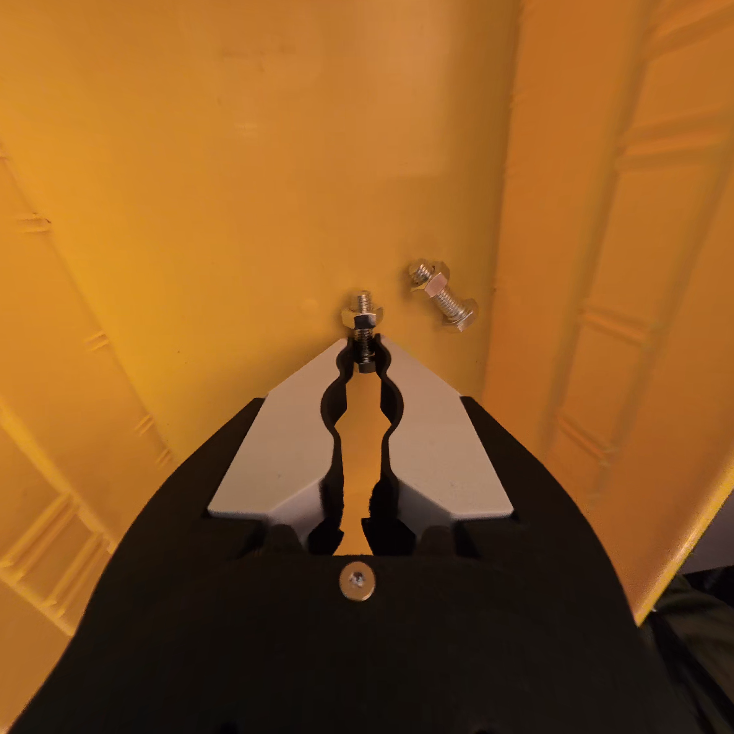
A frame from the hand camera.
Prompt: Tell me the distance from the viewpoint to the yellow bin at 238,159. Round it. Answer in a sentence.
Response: Seen from the camera, the yellow bin at 238,159 lies at a depth of 5 in.

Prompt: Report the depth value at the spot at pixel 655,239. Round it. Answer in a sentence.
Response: In camera coordinates, the spot at pixel 655,239 has a depth of 3 in.

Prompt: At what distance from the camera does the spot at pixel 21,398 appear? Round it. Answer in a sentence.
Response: The z-distance from the camera to the spot at pixel 21,398 is 4 in.

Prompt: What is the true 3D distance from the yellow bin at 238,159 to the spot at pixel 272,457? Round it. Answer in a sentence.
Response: Measured in 3D, the distance from the yellow bin at 238,159 to the spot at pixel 272,457 is 4 in.

